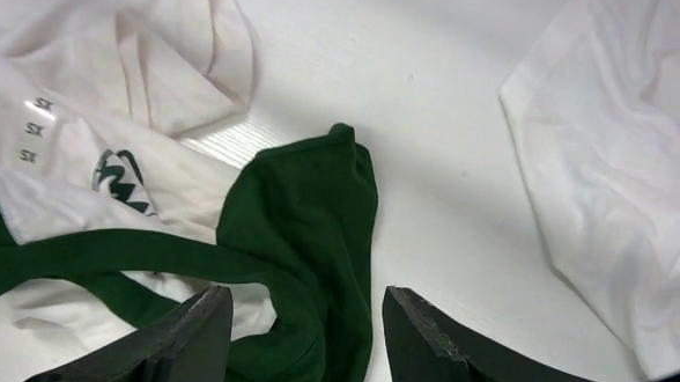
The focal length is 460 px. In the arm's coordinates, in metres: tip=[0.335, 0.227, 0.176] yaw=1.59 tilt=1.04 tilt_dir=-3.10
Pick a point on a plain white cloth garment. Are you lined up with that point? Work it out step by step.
Plain white cloth garment: pixel (591, 102)
Spot straight below the gripper: (314, 306)
Offset right in the image: about 0.206 m
Offset up in the image: about 0.151 m
Image right, in the arm's axes = (cos(yaw), sin(yaw)) = (cos(1.59), sin(1.59)) = (-0.019, 1.000)
Image up, in the arm's axes = (-sin(yaw), cos(yaw)) = (-1.000, -0.019)
Move = offset right * image right + offset up * image up = 0.206 * (-0.019, 1.000) + 0.151 * (-1.000, -0.019) = (-0.155, 0.203) m
Goal = tip + move = (0.335, 0.227) + (-0.155, 0.203) = (0.180, 0.430) m
Length of the move = sqrt((-0.155)^2 + 0.203^2) = 0.255 m
Lined up (within 0.02 m)? 0.255 >= 0.02, so no
